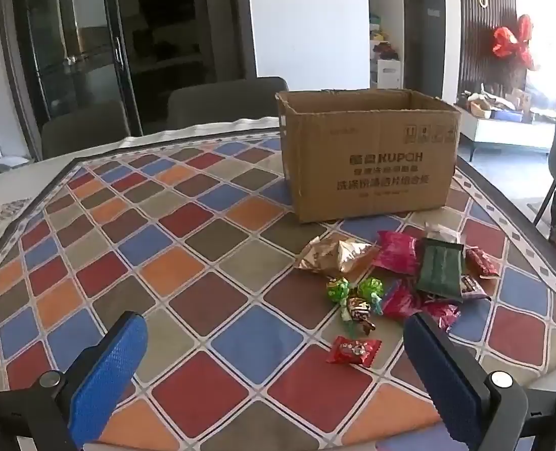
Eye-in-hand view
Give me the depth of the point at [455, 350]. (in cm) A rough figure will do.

The depth is 8 centimeters.

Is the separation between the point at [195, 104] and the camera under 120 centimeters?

Yep

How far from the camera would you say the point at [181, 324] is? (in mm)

Close to 299 millimeters.

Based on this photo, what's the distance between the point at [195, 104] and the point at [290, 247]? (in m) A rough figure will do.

I get 0.66 meters.

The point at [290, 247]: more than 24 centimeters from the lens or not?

Yep

